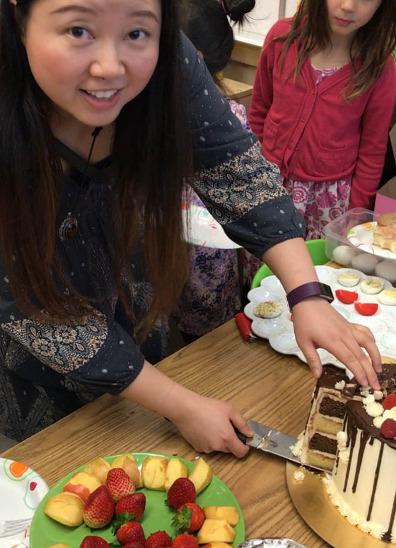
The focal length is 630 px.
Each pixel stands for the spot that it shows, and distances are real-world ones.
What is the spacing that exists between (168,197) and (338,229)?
0.76 meters

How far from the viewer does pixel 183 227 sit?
115 cm

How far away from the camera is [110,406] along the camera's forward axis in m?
1.18

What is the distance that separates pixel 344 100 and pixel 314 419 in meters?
1.42

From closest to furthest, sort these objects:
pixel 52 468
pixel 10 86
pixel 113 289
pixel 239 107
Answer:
pixel 10 86 → pixel 52 468 → pixel 113 289 → pixel 239 107

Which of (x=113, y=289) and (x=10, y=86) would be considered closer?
(x=10, y=86)

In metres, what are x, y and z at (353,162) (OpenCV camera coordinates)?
(0.57, -0.41, 2.31)

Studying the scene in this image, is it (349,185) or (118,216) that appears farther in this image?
(349,185)

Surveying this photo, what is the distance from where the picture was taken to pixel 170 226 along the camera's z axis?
110cm

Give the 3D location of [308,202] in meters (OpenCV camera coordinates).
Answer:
(0.42, -0.27, 2.37)

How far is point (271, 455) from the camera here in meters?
1.08

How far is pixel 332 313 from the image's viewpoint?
3.72ft

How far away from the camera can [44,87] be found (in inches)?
32.8

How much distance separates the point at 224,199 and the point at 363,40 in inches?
47.5

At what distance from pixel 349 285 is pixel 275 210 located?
40 cm

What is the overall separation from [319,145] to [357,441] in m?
1.49

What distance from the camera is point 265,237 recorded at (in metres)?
1.24

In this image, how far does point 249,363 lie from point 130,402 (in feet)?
0.86

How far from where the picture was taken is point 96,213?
116cm

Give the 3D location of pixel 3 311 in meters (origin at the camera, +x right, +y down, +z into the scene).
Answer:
(-0.31, 0.06, 1.01)

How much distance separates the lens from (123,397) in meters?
1.20

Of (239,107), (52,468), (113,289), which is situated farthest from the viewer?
(239,107)

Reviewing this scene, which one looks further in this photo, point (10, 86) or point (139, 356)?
point (139, 356)
